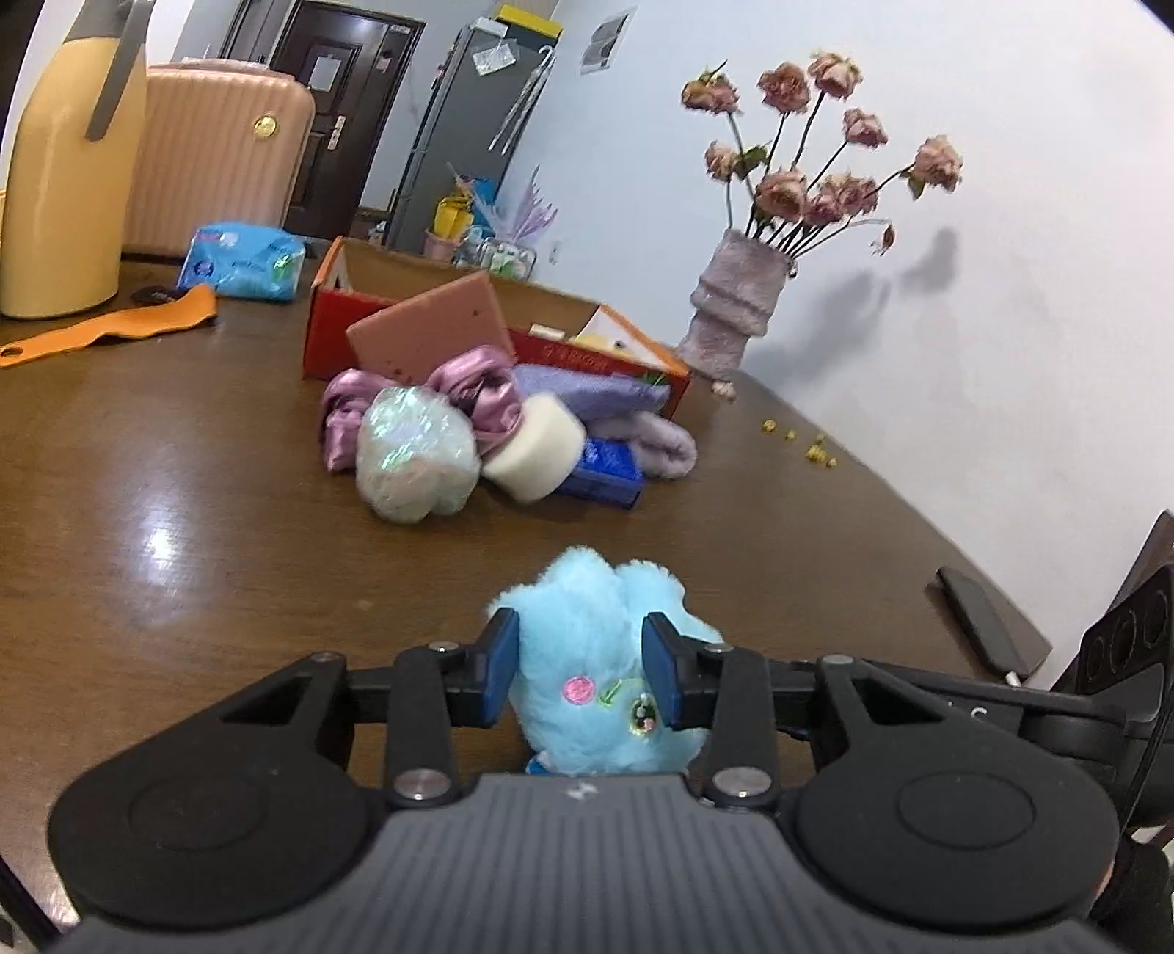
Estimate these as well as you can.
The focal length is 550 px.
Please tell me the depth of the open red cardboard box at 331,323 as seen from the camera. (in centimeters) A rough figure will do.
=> 35 cm
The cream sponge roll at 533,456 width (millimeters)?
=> 39 mm
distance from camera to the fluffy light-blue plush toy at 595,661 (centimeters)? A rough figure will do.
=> 14 cm
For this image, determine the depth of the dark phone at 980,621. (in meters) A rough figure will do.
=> 0.43 m
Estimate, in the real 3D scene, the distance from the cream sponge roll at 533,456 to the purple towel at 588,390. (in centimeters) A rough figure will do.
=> 8 cm
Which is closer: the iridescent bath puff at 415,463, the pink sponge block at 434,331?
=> the iridescent bath puff
